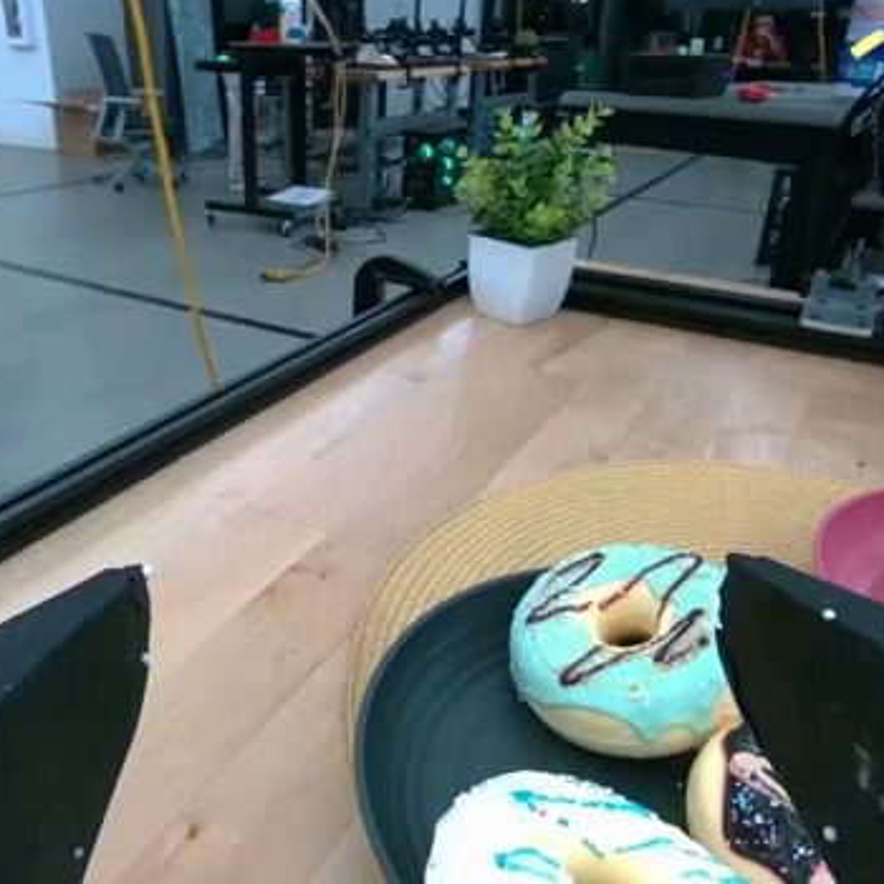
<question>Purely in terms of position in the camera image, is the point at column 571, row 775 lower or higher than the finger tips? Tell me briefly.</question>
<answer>The point at column 571, row 775 is lower in the camera image.</answer>
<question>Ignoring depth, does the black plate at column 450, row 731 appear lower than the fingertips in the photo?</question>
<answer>Yes.</answer>
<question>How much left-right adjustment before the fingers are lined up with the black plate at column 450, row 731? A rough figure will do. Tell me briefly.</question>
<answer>Best guess: 0.02 m to the right.</answer>
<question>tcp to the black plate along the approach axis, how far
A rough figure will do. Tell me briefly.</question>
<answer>About 0.13 m.</answer>
